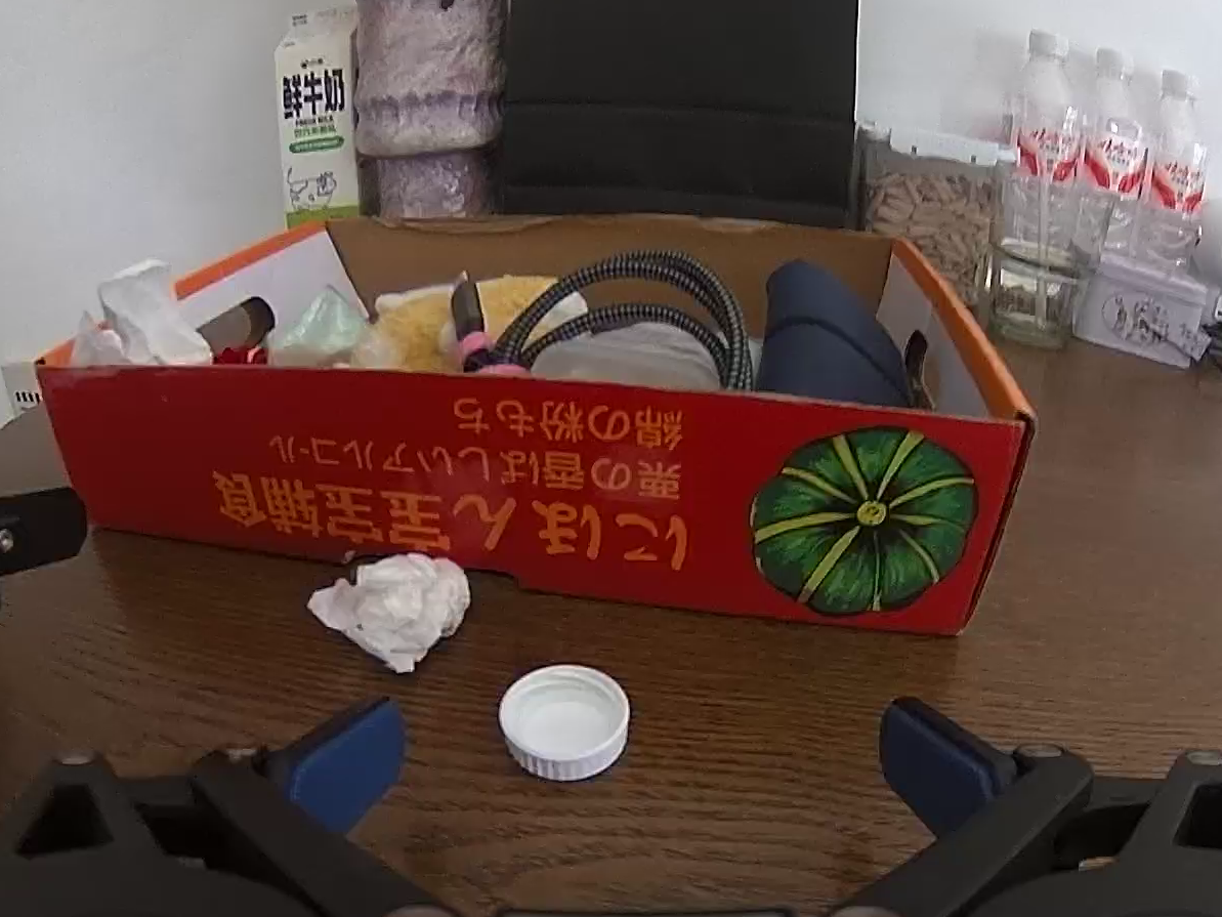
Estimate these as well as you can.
### Determine whether the white bottle cap at x=563, y=719 is narrower than 10 mm. (Y/N)
N

### depth check: the white bottle cap at x=563, y=719 vs the wood-grain worktop at x=1156, y=653, which is farther
wood-grain worktop

### For the log: distance between the wood-grain worktop at x=1156, y=653 and the white bottle cap at x=563, y=719? Report lengths in millimetres. No need to be exact. Digits only.
189

### What's the camera's distance to the red cardboard box at x=542, y=501? Report lengths in millimetres. No need to be exact. Digits only.
207

### From where this photo was taken, how far away is the soft crumpled tissue at x=394, y=607? Report lengths in millimetres. No need to be exact. Digits only.
193

